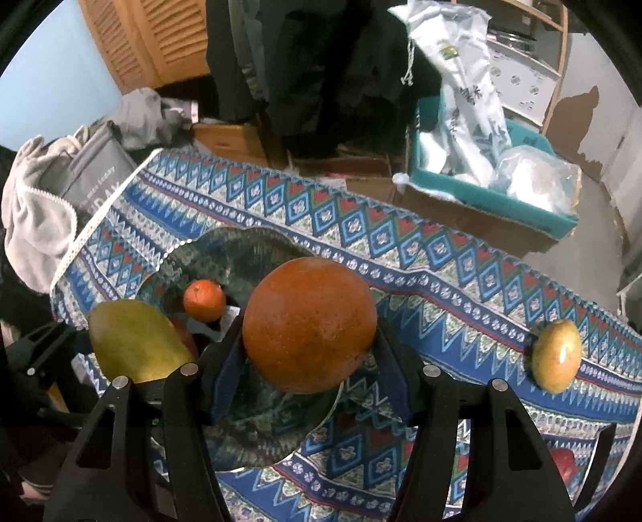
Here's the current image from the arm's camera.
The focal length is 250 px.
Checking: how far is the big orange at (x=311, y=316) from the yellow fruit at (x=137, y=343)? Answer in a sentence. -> Measured in 3D, the distance from the big orange at (x=311, y=316) to the yellow fruit at (x=137, y=343) is 11.0 cm.
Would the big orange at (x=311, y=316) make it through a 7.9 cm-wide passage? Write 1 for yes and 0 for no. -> 1
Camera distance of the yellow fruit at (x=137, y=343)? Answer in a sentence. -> The distance between the lens and the yellow fruit at (x=137, y=343) is 11.3 cm.
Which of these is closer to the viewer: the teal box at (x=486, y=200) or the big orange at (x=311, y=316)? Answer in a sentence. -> Of the teal box at (x=486, y=200) and the big orange at (x=311, y=316), nearest the camera position is the big orange.
